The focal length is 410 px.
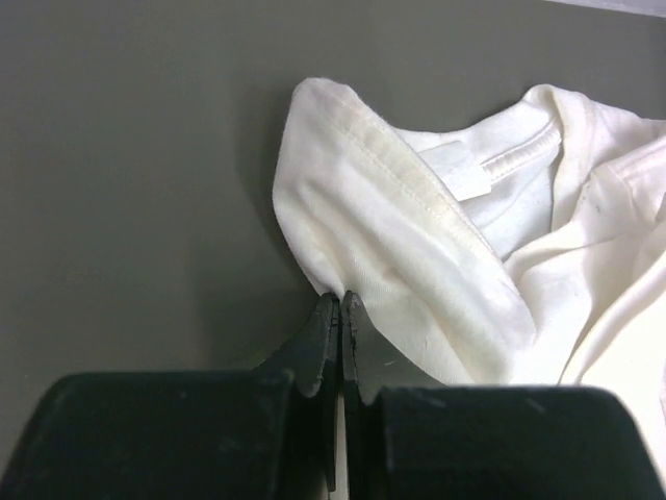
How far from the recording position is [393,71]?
0.561 ft

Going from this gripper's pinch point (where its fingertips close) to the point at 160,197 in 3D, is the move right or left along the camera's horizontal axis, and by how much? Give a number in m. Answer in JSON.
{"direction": "left", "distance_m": 0.058}

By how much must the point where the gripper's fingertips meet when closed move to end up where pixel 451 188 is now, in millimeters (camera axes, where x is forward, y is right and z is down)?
(15, 45, -44)

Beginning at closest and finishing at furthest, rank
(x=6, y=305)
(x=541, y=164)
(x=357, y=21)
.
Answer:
(x=6, y=305)
(x=357, y=21)
(x=541, y=164)

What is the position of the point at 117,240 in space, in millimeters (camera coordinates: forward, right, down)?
(123, -68, -3)

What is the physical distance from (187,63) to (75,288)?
0.081 meters

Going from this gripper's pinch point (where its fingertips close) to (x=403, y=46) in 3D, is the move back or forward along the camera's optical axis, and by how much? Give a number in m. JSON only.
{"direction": "forward", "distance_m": 0.025}

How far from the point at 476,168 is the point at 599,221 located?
82mm

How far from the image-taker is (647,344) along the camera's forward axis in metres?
0.185

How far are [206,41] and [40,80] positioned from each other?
0.172 feet

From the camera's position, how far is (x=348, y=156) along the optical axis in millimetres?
134

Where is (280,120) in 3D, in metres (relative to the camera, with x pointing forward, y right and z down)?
(0.149, -0.021, -0.048)

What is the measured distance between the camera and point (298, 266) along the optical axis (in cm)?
14.7

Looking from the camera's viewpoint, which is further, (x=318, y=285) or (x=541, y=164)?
(x=541, y=164)

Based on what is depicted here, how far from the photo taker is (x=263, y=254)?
142 millimetres

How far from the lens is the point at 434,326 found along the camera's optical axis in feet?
0.464

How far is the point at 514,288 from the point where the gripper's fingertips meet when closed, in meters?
0.065

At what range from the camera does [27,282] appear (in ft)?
0.371

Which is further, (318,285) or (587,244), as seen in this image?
(587,244)

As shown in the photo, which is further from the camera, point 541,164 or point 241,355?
point 541,164

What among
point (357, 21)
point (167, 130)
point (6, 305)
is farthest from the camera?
point (357, 21)

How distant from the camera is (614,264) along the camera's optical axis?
197 millimetres

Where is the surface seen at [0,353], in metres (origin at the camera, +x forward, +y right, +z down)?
(0.109, -0.092, 0.028)

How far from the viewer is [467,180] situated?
16.9 centimetres

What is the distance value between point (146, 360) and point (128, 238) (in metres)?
0.038

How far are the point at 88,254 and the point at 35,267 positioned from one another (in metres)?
0.014

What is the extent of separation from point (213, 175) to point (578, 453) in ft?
0.424
